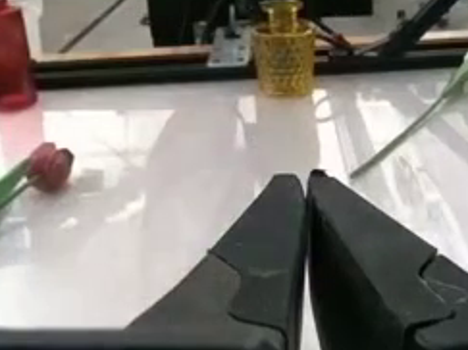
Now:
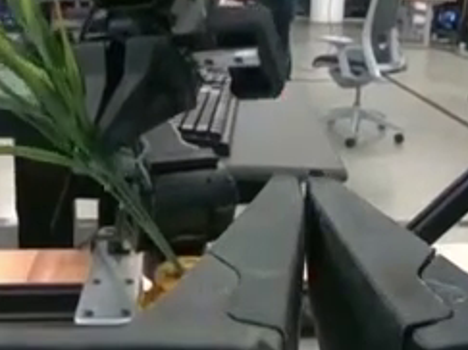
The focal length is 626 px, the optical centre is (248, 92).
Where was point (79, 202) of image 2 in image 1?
[196, 24]
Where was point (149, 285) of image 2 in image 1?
[256, 42]
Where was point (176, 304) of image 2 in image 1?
on the gripper
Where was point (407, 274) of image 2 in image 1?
on the gripper
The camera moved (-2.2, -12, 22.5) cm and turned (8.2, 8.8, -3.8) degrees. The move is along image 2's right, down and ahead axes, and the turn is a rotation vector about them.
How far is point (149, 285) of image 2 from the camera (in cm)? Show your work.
In image 1: (256, 42)
Lens distortion: small
Without the rotation = (256, 42) rotated by (-8.2, -8.8, 3.8) degrees = (160, 129)
Disparity in y = 129 − 285 = -156 px
Pixels from centre = 129 − 92 = 37 px
Depth = (focal length × move down − pixels from centre × move ahead) / disparity = (626 × (-12) − 37 × 22.5) / (-156) = (-7512 − 832.5) / (-156) = -8344.5 / (-156) = 53.5 cm
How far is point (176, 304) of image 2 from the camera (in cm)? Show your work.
In image 1: it moves with the camera, so can't triangulate
Depth ≈ 6.2 cm
